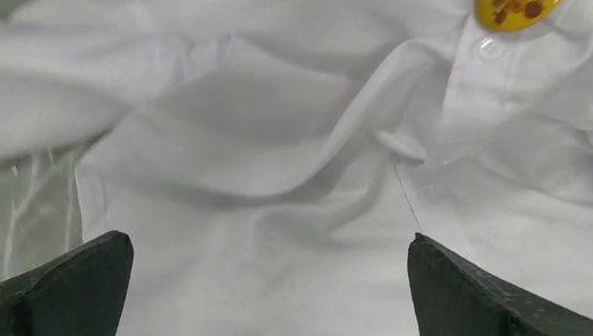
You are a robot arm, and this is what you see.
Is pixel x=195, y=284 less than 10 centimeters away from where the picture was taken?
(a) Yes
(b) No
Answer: (b) No
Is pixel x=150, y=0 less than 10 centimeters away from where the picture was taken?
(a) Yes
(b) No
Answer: (b) No
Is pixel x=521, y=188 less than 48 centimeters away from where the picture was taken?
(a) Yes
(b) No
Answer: (a) Yes
